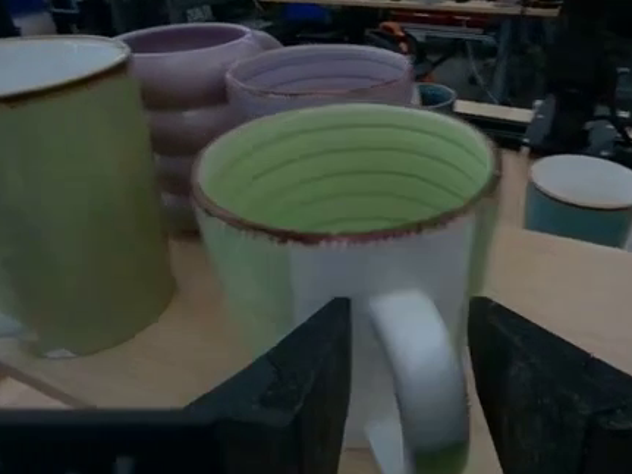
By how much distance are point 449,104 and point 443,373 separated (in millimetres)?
559

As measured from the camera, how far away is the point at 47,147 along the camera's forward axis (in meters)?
0.17

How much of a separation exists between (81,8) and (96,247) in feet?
17.85

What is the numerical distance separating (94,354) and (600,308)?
243 millimetres

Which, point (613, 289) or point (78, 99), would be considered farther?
point (613, 289)

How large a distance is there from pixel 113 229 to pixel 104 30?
528.2cm

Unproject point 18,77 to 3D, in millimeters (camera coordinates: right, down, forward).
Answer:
(-122, -66, 212)

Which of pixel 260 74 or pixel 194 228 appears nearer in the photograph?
pixel 260 74

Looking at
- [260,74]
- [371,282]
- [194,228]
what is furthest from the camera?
[194,228]

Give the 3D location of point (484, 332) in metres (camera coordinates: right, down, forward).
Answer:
(0.033, 0.019, 0.090)

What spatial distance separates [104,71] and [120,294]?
9.5 cm

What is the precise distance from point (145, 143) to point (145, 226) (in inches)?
1.43

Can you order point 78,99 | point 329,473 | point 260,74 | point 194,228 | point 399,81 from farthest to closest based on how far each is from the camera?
point 194,228
point 260,74
point 399,81
point 78,99
point 329,473

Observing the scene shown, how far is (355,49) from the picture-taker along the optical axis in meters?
0.26

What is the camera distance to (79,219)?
0.631 feet

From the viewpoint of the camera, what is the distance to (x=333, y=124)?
7.10 inches

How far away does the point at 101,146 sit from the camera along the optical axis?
7.28 inches

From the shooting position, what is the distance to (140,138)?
0.20m

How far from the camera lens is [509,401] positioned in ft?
0.26

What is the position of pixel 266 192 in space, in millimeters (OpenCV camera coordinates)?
(-17, -16, 176)

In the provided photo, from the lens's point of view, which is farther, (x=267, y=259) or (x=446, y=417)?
(x=267, y=259)

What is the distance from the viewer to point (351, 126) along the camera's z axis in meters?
0.18

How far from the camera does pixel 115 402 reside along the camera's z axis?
0.21 metres
